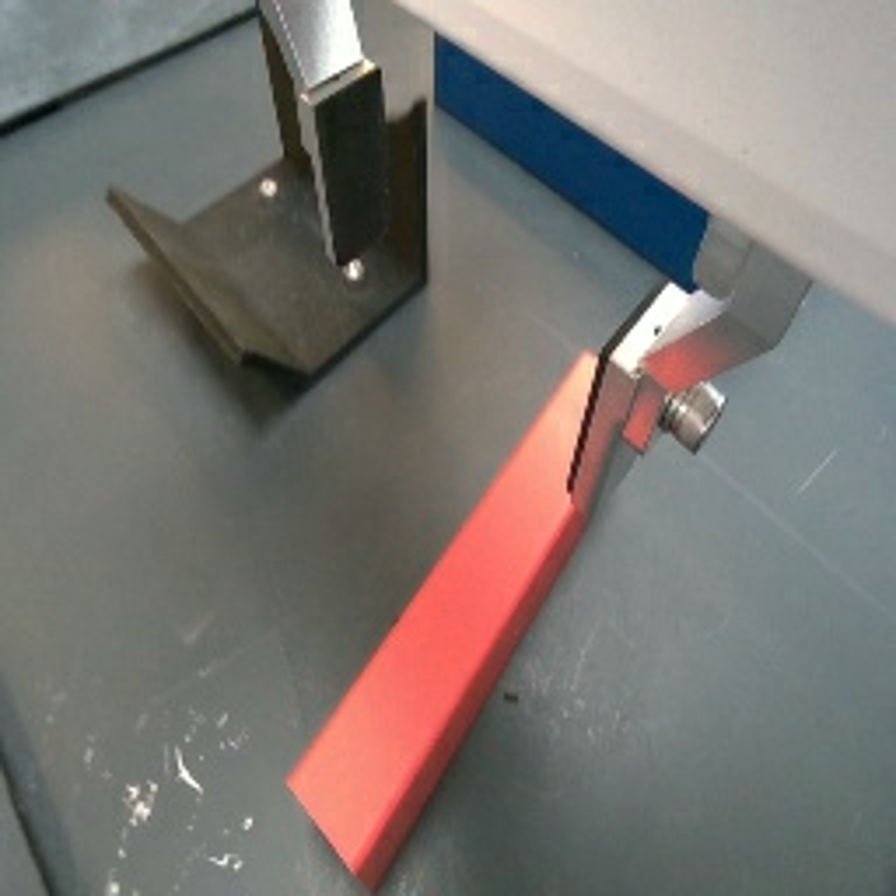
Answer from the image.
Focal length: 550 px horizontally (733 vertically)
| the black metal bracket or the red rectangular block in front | the red rectangular block |
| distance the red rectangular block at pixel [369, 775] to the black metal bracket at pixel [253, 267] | 0.209 m |
